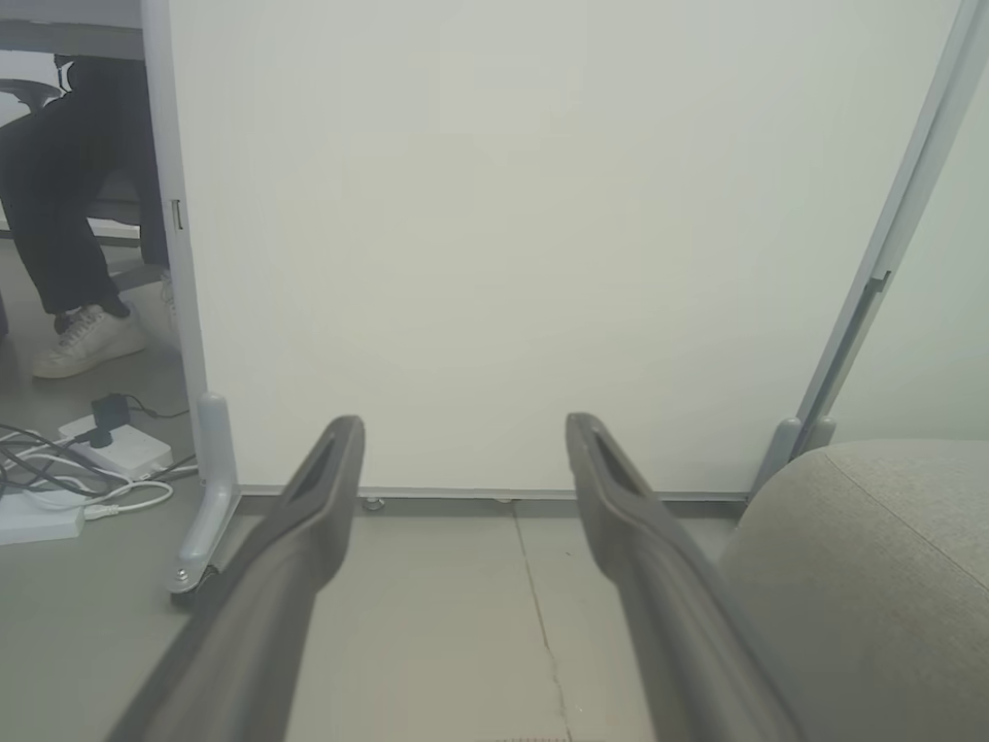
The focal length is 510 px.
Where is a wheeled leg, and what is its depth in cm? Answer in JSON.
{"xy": [192, 570], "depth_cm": 63.4}
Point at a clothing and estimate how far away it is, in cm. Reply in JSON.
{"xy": [82, 140], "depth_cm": 100.4}
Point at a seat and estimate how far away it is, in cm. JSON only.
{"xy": [114, 207], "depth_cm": 110.5}
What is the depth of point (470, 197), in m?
0.626
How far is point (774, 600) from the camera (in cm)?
55.5
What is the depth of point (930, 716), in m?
0.377
